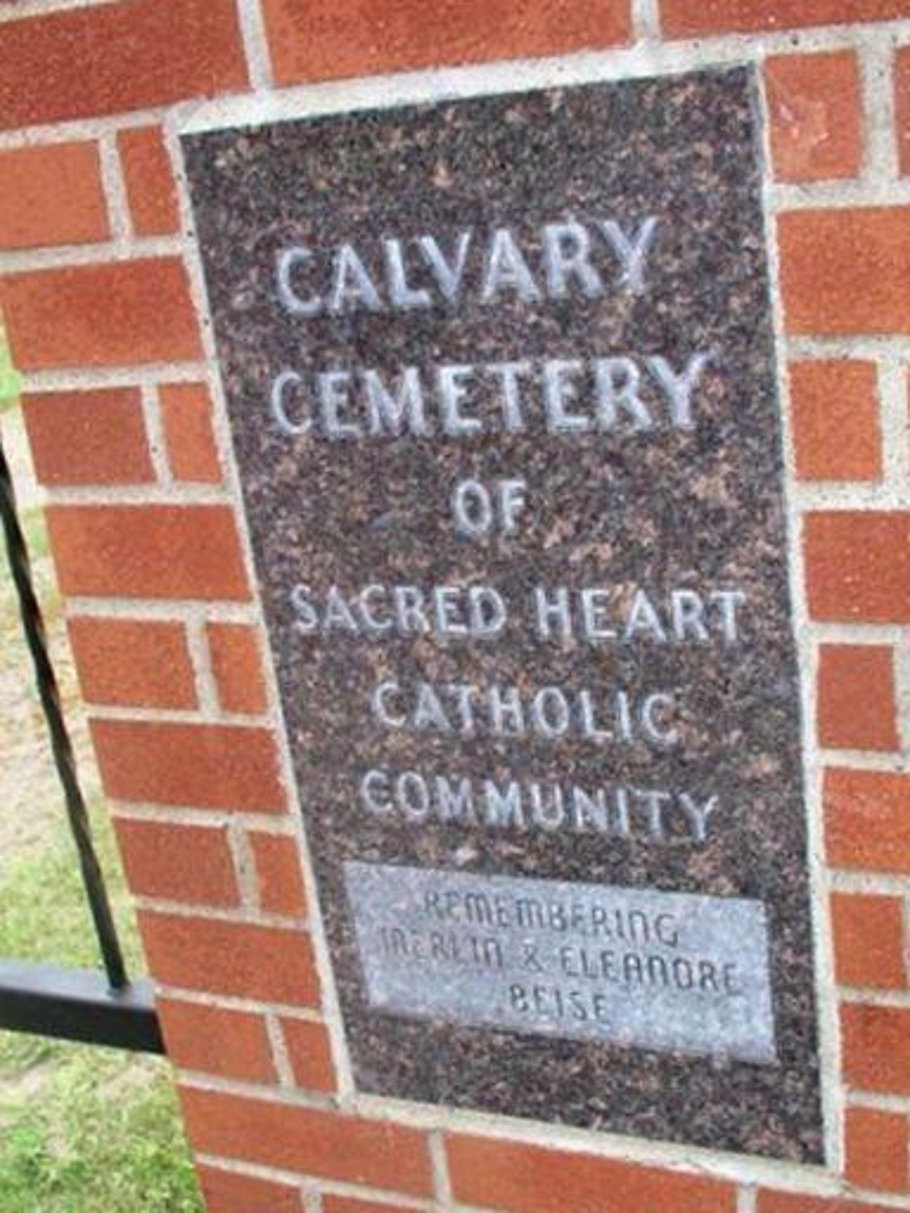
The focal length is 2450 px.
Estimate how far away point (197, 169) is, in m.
1.503
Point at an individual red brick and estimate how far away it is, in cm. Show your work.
Pixel: (309, 1140)
Edges: (186, 1114), (430, 1169)
Apparent size = √((430 − 186)² + (1169 − 1114)²) = 250 px
Actual size ≈ 18.1 cm
Depth = focal length × actual size / apparent size = 2450 × 18.1 / 250 = 177.4 cm
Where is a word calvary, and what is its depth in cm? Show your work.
Pixel: (465, 268)
Edges: (280, 283), (650, 249)
Apparent size = √((650 − 280)² + (283 − 249)²) = 372 px
Actual size ≈ 22.1 cm
Depth = focal length × actual size / apparent size = 2450 × 22.1 / 372 = 145.6 cm
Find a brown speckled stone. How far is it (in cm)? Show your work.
Pixel: (555, 543)
Edges: (460, 107), (641, 1131)
Apparent size = √((641 − 460)² + (1131 − 107)²) = 1040 px
Actual size ≈ 63.5 cm
Depth = focal length × actual size / apparent size = 2450 × 63.5 / 1040 = 149.6 cm
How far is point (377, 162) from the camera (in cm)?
145.7
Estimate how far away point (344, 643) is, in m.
1.585
